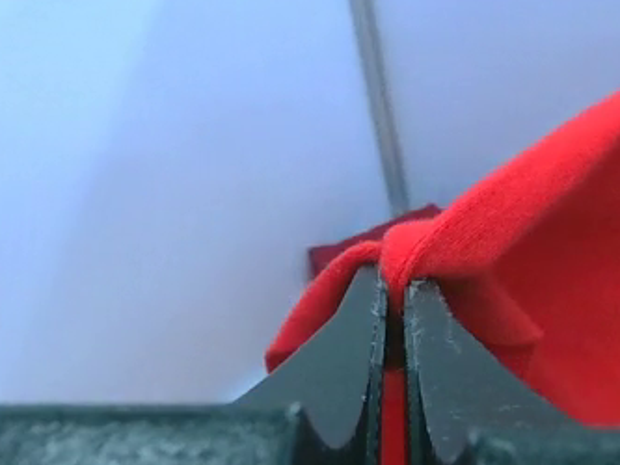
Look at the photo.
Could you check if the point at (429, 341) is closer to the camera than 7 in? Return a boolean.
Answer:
true
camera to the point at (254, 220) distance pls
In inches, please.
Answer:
~42.3 in
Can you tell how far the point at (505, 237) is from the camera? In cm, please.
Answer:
~16.5 cm
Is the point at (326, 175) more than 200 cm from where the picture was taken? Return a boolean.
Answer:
false
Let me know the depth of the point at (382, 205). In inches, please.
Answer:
~50.3 in
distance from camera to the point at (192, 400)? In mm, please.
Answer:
~1056 mm
